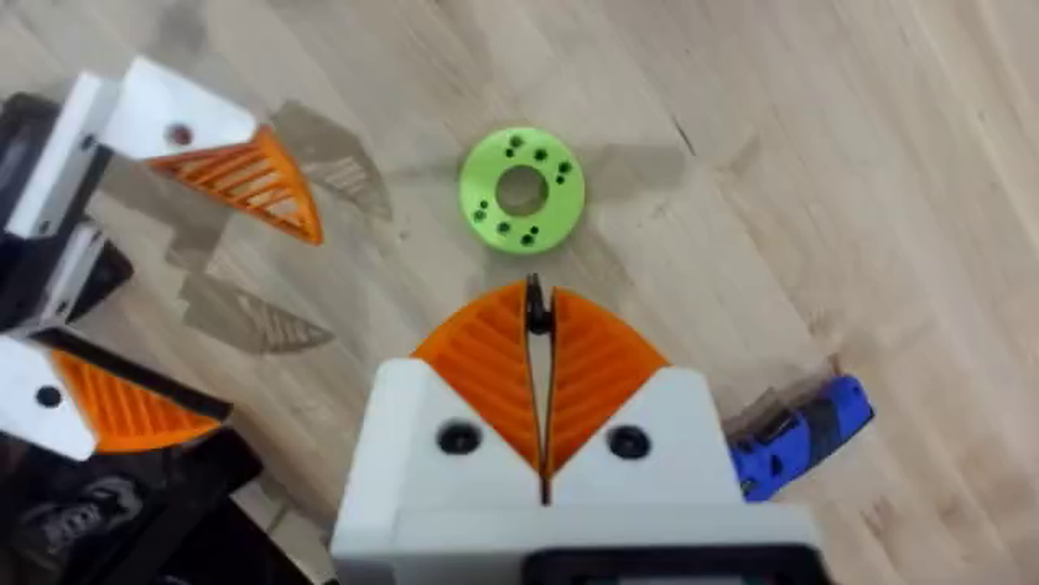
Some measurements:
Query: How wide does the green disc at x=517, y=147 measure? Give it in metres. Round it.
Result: 0.09 m
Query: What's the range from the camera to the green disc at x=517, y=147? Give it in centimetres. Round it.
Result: 42 cm
